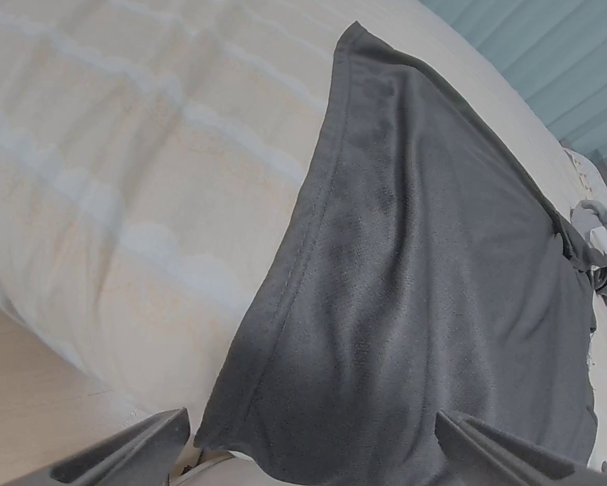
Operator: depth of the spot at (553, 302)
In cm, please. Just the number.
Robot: 23
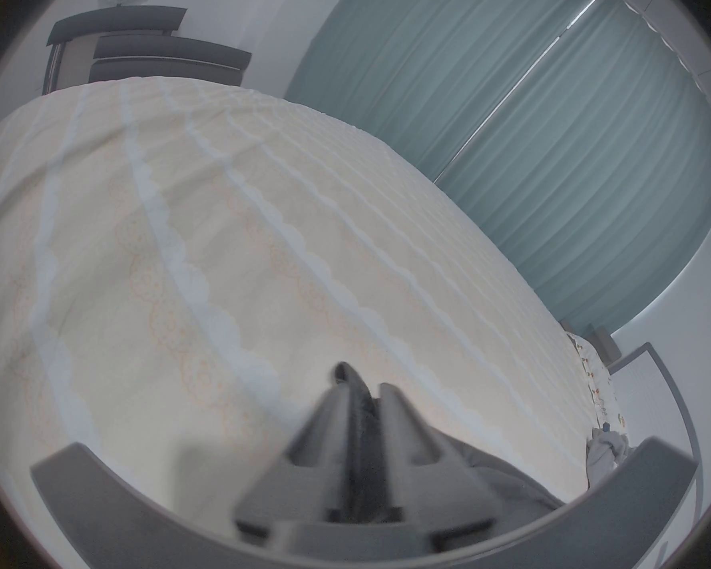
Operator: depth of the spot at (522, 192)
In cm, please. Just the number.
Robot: 95
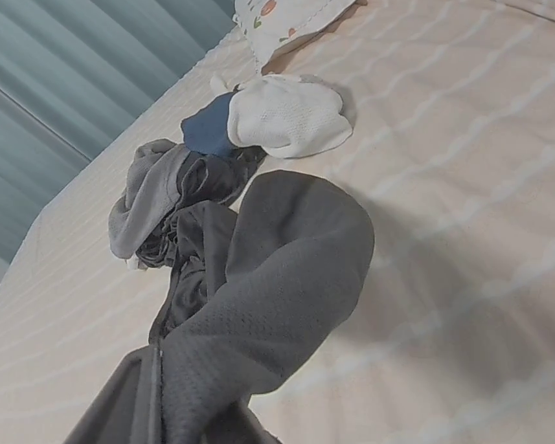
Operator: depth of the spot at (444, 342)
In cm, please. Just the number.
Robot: 26
